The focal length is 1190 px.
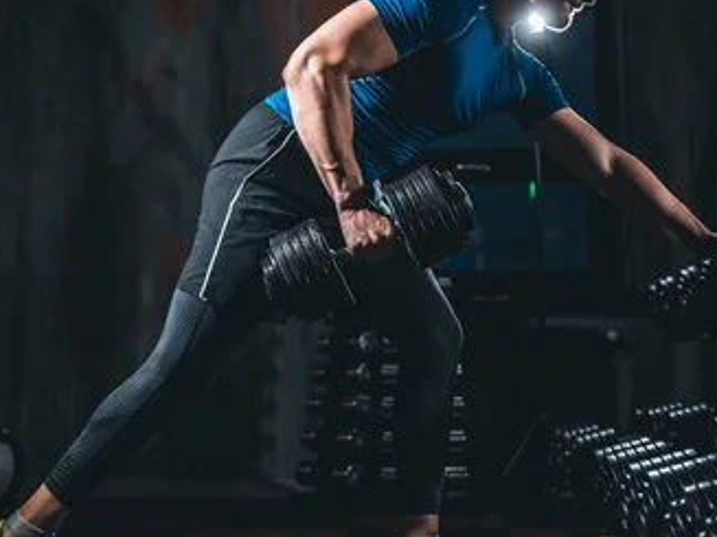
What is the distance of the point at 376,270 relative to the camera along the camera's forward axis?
6.60 feet

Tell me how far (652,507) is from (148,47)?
3.46 meters

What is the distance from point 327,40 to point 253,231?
356 mm

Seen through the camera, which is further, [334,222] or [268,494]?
[268,494]

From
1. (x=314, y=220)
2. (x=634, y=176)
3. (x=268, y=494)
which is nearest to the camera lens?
(x=314, y=220)

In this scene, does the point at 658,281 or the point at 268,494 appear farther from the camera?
the point at 268,494

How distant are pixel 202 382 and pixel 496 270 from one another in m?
2.59

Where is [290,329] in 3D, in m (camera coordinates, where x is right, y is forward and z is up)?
(-0.26, 4.53, -0.23)

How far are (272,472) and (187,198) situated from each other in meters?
1.10

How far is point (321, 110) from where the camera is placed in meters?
1.88

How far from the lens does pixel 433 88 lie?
2.08 meters

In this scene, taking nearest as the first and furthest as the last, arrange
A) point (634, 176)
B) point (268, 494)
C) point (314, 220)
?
point (314, 220)
point (634, 176)
point (268, 494)

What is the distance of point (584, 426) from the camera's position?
2908 millimetres

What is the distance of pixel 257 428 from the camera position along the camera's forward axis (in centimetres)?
451

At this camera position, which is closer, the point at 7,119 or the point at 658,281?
the point at 658,281

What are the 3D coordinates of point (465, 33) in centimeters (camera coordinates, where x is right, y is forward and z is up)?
(19, 207, 41)

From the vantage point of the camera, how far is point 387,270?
2.02 meters

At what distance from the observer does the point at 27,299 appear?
4578 mm

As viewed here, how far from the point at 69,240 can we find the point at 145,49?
809 millimetres

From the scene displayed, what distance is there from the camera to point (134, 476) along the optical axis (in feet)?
14.7

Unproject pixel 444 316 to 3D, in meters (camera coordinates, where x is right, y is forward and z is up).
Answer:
(0.16, 2.25, -0.09)

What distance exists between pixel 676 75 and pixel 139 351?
7.54 feet

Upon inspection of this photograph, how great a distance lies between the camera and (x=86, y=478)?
2.01 metres
